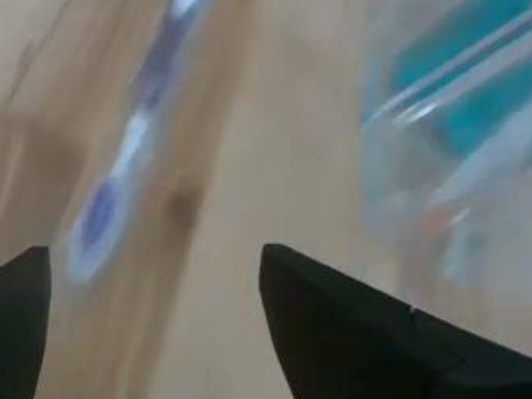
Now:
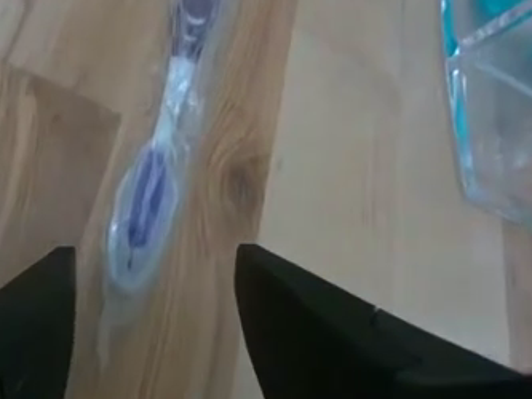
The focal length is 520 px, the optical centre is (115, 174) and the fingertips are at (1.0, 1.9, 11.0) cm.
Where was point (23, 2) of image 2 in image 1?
[23, 61]
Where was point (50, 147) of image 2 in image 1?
[30, 179]
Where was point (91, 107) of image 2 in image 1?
[67, 147]
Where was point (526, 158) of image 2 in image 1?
[422, 203]
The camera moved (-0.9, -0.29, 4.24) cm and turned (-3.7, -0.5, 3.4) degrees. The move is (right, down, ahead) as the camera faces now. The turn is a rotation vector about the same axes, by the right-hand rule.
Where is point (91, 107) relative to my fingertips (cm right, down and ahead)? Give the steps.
In image 1: (67, 147)
Lens distortion: small
Corrected for the turn = (67, 147) rotated by (3.7, 0.5, -3.4) degrees = (69, 116)
Disparity in x = 69 − 91 = -22 px
Pixels from centre = 69 − 115 = -46 px
Depth = (focal length × move right − pixels from centre × move ahead) ÷ disparity = (520 × (-0.9) − (-46) × 4.24) ÷ (-22) = (-468 − (-195.04)) ÷ (-22) = -272.96 ÷ (-22) = 12.4 cm
Right of the camera = (x − centre x) × depth ÷ focal length = (91 − 115) × 12.4 ÷ 520 = -0.6 cm
Down from the camera = (y − centre y) × depth ÷ focal length = (107 − 174) × 12.4 ÷ 520 = -1.6 cm
From the fingertips = (right, down, depth) − fingertips = (-0.6, -1.6, 12.4) − (1.0, 1.9, 11.0) = (-1.6, -3.5, 1.4) cm
Would the fingertips close on that exact spot? no
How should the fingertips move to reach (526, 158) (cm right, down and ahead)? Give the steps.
In image 1: (422, 203)
Lens distortion: small
Corrected for the turn = (422, 203) rotated by (3.7, 0.5, -3.4) degrees = (428, 151)
Disparity in x = 428 − 526 = -98 px
Pixels from centre = 428 − 115 = 313 px
Depth = (focal length × move right − pixels from centre × move ahead) ÷ disparity = (520 × (-0.9) − 313 × 4.24) ÷ (-98) = (-468 − 1327.12) ÷ (-98) = -1795.12 ÷ (-98) = 18.3 cm
Right of the camera ≈ 14.7 cm
Down from the camera ≈ -0.6 cm
From the fingertips = (right, down, depth) − fingertips = (14.7, -0.6, 18.3) − (1.0, 1.9, 11.0) = (13.7, -2.5, 7.3) cm
Would the fingertips close on that exact spot? no
